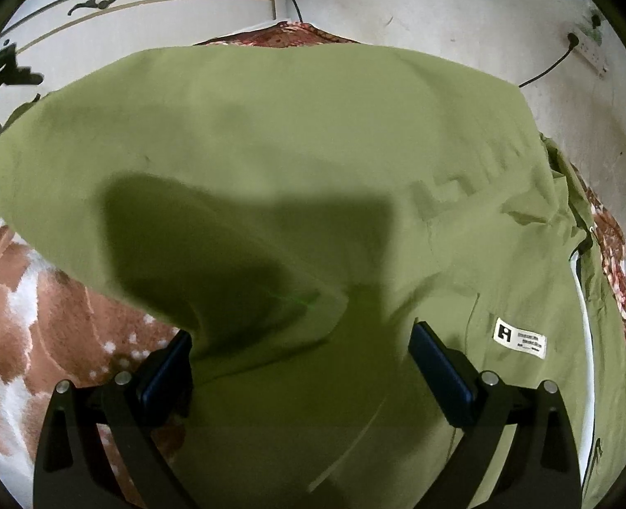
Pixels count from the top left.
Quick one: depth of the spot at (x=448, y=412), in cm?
About 6.8 cm.
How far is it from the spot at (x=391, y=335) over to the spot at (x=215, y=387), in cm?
About 8.7 cm.
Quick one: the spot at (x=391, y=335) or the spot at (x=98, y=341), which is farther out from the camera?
The spot at (x=391, y=335).
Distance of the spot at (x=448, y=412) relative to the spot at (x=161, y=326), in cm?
About 12.2 cm.
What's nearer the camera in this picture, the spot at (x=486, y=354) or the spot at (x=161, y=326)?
The spot at (x=161, y=326).
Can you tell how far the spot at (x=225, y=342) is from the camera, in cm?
About 10.0 cm.
